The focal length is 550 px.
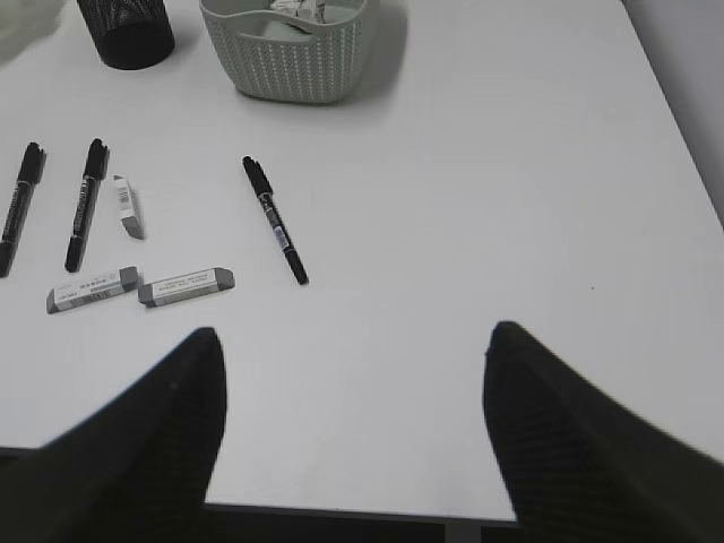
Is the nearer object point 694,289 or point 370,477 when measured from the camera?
point 370,477

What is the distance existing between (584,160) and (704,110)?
0.414ft

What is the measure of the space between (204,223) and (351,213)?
0.117 m

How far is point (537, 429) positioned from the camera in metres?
0.093

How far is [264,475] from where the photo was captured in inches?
12.81

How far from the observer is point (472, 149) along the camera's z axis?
0.490 m

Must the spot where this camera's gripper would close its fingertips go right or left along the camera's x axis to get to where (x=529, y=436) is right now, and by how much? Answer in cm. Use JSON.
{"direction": "right", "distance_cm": 3.0}

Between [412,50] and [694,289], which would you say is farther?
[412,50]

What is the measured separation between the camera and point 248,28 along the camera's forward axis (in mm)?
494

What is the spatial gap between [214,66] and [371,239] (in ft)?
0.900

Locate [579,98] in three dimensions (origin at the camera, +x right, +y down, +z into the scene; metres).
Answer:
(0.205, -0.143, 0.531)

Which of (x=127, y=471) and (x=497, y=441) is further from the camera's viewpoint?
(x=497, y=441)

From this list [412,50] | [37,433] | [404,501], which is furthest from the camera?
[412,50]

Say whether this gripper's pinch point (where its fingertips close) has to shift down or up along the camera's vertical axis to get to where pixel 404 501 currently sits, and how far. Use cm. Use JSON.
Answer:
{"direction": "down", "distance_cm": 11.7}

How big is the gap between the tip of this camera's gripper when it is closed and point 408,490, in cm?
23.0

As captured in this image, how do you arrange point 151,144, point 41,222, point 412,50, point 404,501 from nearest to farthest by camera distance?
point 404,501 → point 41,222 → point 151,144 → point 412,50

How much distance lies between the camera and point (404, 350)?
0.372 m

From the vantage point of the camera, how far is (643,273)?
0.409m

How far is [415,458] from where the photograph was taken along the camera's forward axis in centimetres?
33.0

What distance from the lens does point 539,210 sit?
44.6cm

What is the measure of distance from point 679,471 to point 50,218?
0.478m

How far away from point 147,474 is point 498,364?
0.066 meters

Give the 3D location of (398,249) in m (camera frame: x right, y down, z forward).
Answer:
(0.027, 0.000, 0.424)

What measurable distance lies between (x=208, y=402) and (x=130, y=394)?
20 mm

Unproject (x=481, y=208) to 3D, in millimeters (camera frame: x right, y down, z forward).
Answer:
(95, -33, 448)

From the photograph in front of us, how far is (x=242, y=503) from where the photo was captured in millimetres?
317

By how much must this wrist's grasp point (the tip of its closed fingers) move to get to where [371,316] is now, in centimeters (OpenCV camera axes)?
(0.7, 2.1, 26.8)
